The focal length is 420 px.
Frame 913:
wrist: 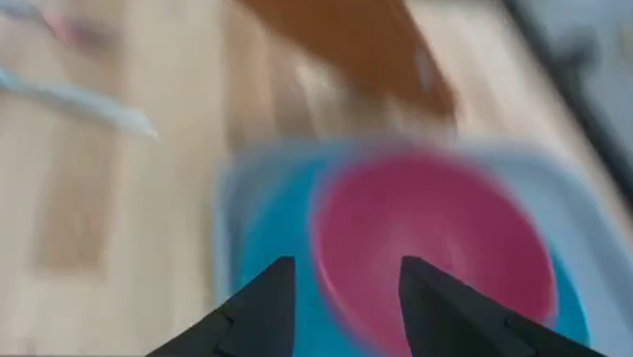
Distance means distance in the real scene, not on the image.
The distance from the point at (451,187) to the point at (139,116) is 10.3 inches.
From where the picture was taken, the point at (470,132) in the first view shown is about 17.7 inches away.
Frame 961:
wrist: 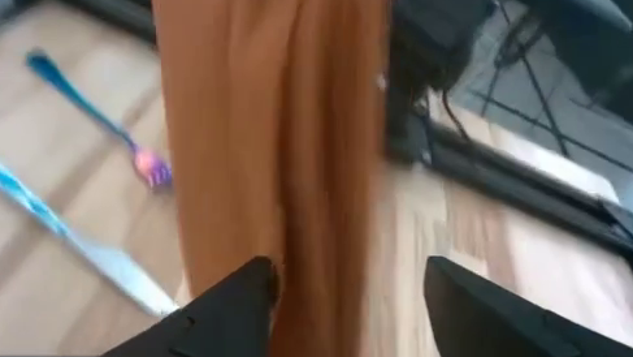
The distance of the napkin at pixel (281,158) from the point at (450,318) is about 2.2 inches.
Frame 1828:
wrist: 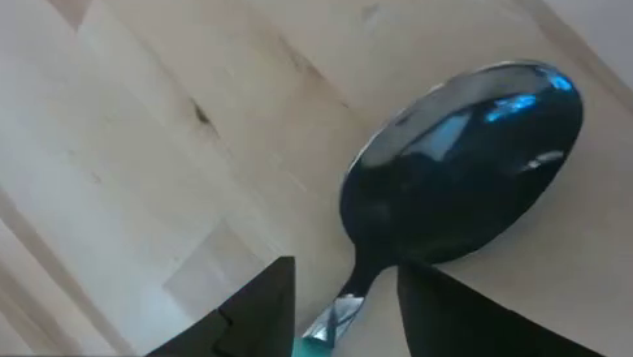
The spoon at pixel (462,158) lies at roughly 3.5 inches from the camera.
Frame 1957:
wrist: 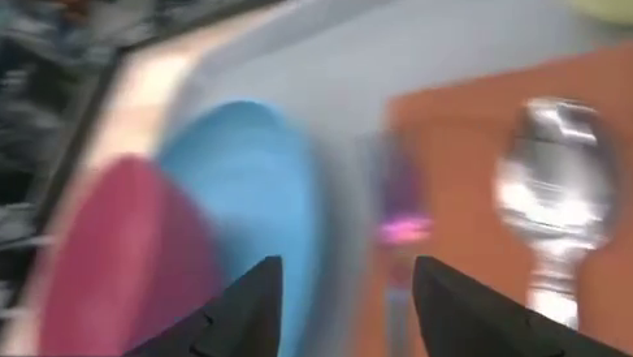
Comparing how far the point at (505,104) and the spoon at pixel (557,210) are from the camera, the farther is the point at (505,104).
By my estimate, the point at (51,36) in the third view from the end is 15.1 inches from the camera.
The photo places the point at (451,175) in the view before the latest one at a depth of 3.6 inches.
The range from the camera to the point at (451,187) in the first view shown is 12.0 inches.
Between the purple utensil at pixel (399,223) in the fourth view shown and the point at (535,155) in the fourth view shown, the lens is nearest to the point at (535,155) in the fourth view shown.
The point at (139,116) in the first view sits 14.2 inches from the camera.
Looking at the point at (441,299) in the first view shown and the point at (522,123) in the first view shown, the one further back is the point at (522,123) in the first view shown.
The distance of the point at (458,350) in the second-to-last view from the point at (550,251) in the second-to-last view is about 1.5 inches.
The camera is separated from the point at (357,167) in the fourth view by 9.7 inches.
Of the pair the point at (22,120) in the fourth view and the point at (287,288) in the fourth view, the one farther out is the point at (22,120) in the fourth view.
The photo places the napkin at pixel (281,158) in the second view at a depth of 4.4 inches.
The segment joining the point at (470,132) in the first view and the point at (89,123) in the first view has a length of 14.4 inches.
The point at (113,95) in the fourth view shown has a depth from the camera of 24.7 inches.
